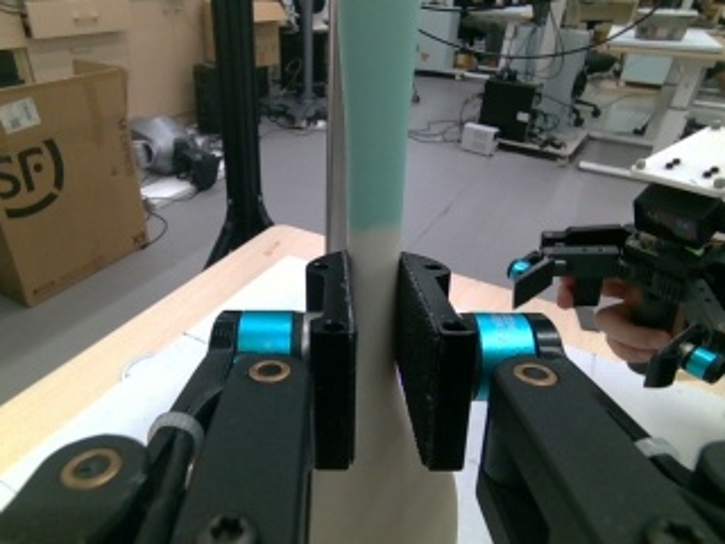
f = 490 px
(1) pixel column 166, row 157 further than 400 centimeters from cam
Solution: no
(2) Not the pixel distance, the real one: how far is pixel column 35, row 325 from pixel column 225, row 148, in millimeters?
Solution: 837 millimeters
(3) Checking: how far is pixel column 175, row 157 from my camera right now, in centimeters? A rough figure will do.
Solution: 245 centimeters
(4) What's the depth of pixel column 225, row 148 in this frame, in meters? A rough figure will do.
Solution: 1.41 meters
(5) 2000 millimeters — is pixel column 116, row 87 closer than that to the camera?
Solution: yes
